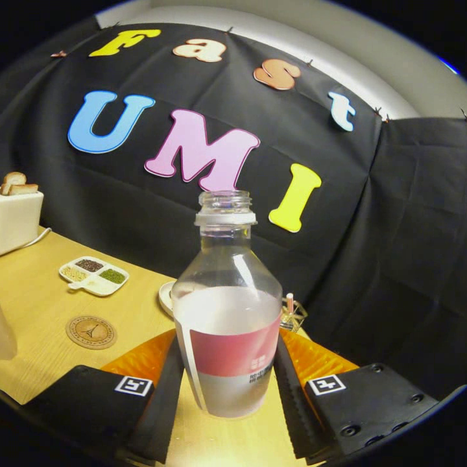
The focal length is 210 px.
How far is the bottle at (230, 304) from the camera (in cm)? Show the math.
True size ≈ 5.4 cm
Edges: (172, 304), (281, 304)
Apparent size = 281 − 172 = 109 px
Distance = focal length × true size / apparent size = 210 × 5.4 / 109 = 10.4 cm
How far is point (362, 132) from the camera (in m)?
0.779
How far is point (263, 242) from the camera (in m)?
0.808
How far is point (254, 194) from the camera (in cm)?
75.5
